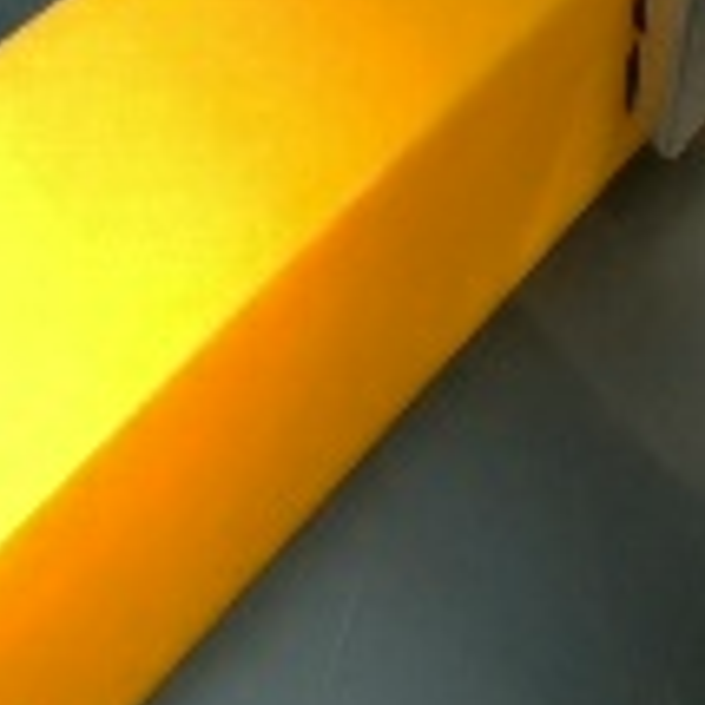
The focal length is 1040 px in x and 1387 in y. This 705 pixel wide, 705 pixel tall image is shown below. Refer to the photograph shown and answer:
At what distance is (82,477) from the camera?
0.087 m

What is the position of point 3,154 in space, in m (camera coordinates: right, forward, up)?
(-0.032, 0.100, 0.014)

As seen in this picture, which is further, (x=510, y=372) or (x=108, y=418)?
(x=510, y=372)

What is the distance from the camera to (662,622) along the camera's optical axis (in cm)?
11.7

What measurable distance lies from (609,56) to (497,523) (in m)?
0.044

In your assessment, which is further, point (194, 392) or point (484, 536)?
point (484, 536)

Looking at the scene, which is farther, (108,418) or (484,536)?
(484,536)

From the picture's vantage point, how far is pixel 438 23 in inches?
4.10

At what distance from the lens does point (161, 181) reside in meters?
0.097

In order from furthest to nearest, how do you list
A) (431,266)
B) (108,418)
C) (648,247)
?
(648,247)
(431,266)
(108,418)

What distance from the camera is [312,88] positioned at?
0.331 ft

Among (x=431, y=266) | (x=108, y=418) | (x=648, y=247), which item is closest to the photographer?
(x=108, y=418)

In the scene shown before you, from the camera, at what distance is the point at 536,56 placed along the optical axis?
10.6 centimetres

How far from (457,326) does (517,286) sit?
14mm

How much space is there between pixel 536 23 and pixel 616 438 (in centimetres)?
4.3

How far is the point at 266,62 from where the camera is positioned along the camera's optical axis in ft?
0.337

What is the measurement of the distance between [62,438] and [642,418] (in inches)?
2.79

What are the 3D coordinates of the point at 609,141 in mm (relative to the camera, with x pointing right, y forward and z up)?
(33, 130, 20)

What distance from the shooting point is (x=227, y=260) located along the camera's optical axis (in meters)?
0.094

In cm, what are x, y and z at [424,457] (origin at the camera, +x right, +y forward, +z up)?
(0.9, 12.8, -0.9)

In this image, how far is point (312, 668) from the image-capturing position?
0.119 meters

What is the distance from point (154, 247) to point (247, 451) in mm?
19
